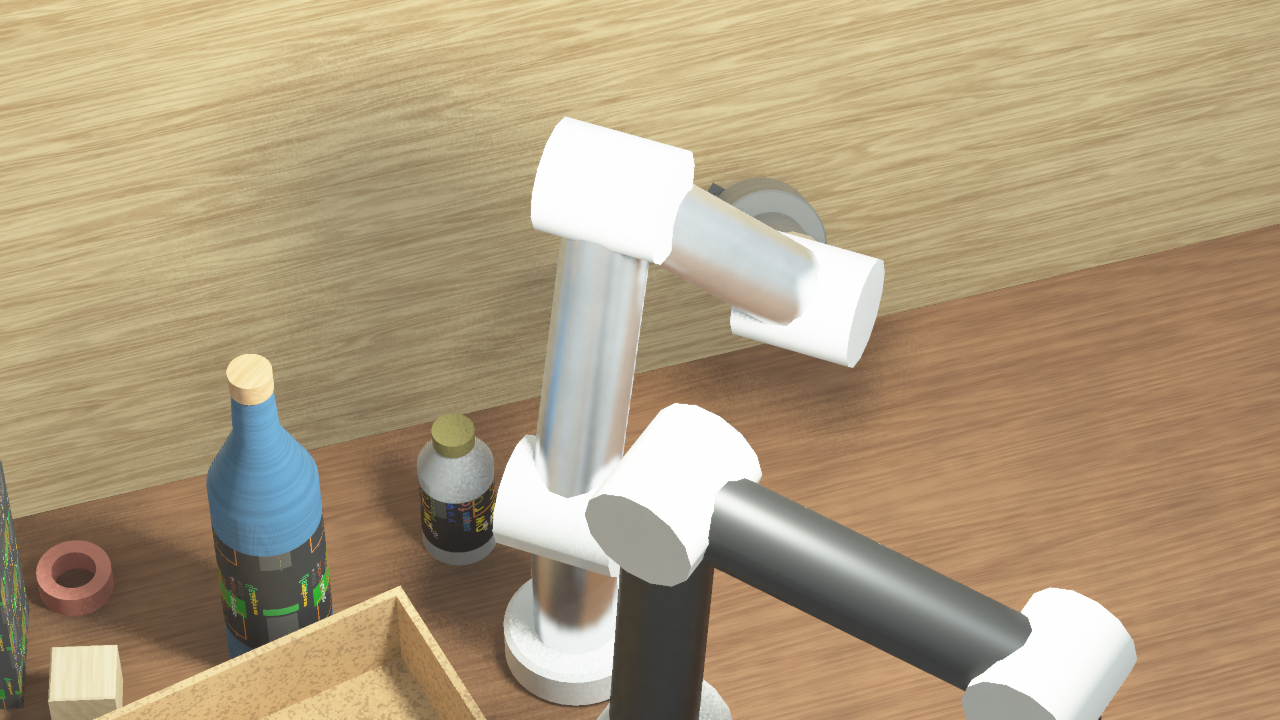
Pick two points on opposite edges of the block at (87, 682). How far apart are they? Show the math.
Real size ≈ 5.0 cm
Endpoints: (49, 682), (122, 682)
Apparent size = 122 − 49 = 73 px
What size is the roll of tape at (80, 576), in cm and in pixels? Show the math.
Real size ≈ 5.2 cm
Endpoints: (38, 584), (111, 572)
Apparent size = √((111 − 38)² + (584 − 572)²) = 74 px
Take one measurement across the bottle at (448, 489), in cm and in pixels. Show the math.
Real size ≈ 5.3 cm
Endpoints: (419, 491), (494, 486)
Apparent size = √((494 − 419)² + (491 − 486)²) = 75 px
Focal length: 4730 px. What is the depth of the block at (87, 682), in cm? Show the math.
Depth = focal length × real size / apparent size = 4730 × 5.0 / 73 = 324.0 cm
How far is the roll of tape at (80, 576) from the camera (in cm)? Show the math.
Depth = focal length × real size / apparent size = 4730 × 5.2 / 74 = 332.4 cm
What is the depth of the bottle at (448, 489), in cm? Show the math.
Depth = focal length × real size / apparent size = 4730 × 5.3 / 75 = 334.3 cm
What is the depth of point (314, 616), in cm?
327.3
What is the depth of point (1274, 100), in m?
3.839
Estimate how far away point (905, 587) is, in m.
2.895
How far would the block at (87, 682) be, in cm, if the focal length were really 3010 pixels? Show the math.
Depth = focal length × real size / apparent size = 3010 × 5.0 / 73 = 206.2 cm
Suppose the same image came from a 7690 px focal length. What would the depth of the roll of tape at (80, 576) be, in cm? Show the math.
Depth = focal length × real size / apparent size = 7690 × 5.2 / 74 = 540.4 cm
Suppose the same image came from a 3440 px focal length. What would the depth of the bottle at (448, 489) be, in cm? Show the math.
Depth = focal length × real size / apparent size = 3440 × 5.3 / 75 = 243.1 cm
